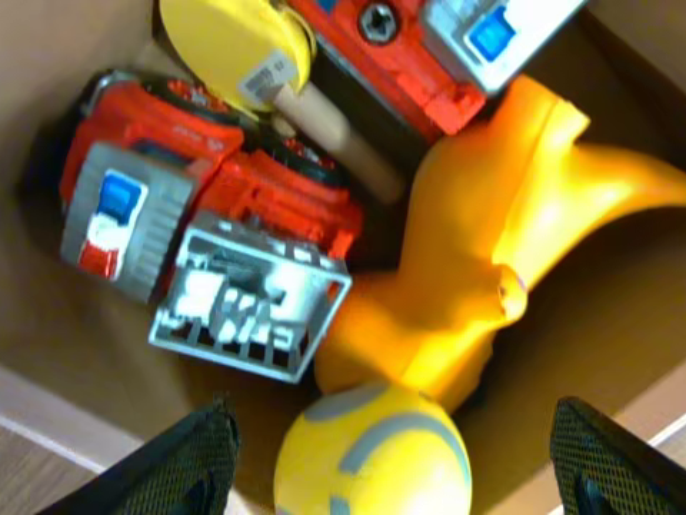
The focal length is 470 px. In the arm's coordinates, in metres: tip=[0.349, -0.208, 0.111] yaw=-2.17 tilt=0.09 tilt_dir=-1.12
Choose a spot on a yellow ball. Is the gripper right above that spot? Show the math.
Yellow ball: at (372, 458)
Spot straight below the gripper: (385, 282)
Offset right in the picture ≈ -0.005 m
Offset up in the picture ≈ -0.025 m
Picture right, in the arm's axes = (cos(yaw), sin(yaw)) = (cos(-2.17), sin(-2.17)) = (-0.564, -0.826)
Picture up, in the arm's axes = (-sin(yaw), cos(yaw)) = (0.826, -0.564)
Move = offset right × picture right + offset up × picture up = -0.005 × (-0.564, -0.826) + (-0.025) × (0.826, -0.564) = (-0.018, 0.018) m
Target = tip + move = (0.349, -0.208) + (-0.018, 0.018) = (0.331, -0.190) m
Distance to move = √((-0.018)² + 0.018²) = 0.025 m
Lined up (within 0.02 m)? 0.025 ≥ 0.02, so no
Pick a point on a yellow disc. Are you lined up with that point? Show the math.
Yellow disc: at (242, 40)
Spot straight below the gripper: (385, 282)
Offset right in the picture ≈ -0.044 m
Offset up in the picture ≈ 0.075 m
Picture right, in the arm's axes = (cos(yaw), sin(yaw)) = (cos(-2.17), sin(-2.17)) = (-0.564, -0.826)
Picture up, in the arm's axes = (-sin(yaw), cos(yaw)) = (0.826, -0.564)
Move = offset right × picture right + offset up × picture up = -0.044 × (-0.564, -0.826) + 0.075 × (0.826, -0.564) = (0.087, -0.006) m
Target = tip + move = (0.349, -0.208) + (0.087, -0.006) = (0.436, -0.214) m
Distance to move = √(0.087² + (-0.006)²) = 0.087 m
Lined up (within 0.02 m)? 0.087 ≥ 0.02, so no
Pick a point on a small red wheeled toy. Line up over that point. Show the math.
Small red wheeled toy: at (213, 226)
Spot straight below the gripper: (385, 282)
Offset right in the picture ≈ -0.045 m
Offset up in the picture ≈ 0.030 m
Picture right, in the arm's axes = (cos(yaw), sin(yaw)) = (cos(-2.17), sin(-2.17)) = (-0.564, -0.826)
Picture up, in the arm's axes = (-sin(yaw), cos(yaw)) = (0.826, -0.564)
Move = offset right × picture right + offset up × picture up = -0.045 × (-0.564, -0.826) + 0.030 × (0.826, -0.564) = (0.050, 0.020) m
Target = tip + move = (0.349, -0.208) + (0.050, 0.020) = (0.399, -0.188) m
Distance to move = √(0.050² + 0.020²) = 0.054 m
Already lined up (within 0.02 m)? 0.054 ≥ 0.02, so no
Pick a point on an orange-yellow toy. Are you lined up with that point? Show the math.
Orange-yellow toy: at (518, 190)
Spot straight below the gripper: (385, 282)
Offset right in the picture ≈ 0.039 m
Offset up in the picture ≈ 0.034 m
Picture right, in the arm's axes = (cos(yaw), sin(yaw)) = (cos(-2.17), sin(-2.17)) = (-0.564, -0.826)
Picture up, in the arm's axes = (-sin(yaw), cos(yaw)) = (0.826, -0.564)
Move = offset right × picture right + offset up × picture up = 0.039 × (-0.564, -0.826) + 0.034 × (0.826, -0.564) = (0.006, -0.051) m
Target = tip + move = (0.349, -0.208) + (0.006, -0.051) = (0.355, -0.259) m
Distance to move = √(0.006² + (-0.051)²) = 0.051 m
Lined up (within 0.02 m)? 0.051 ≥ 0.02, so no
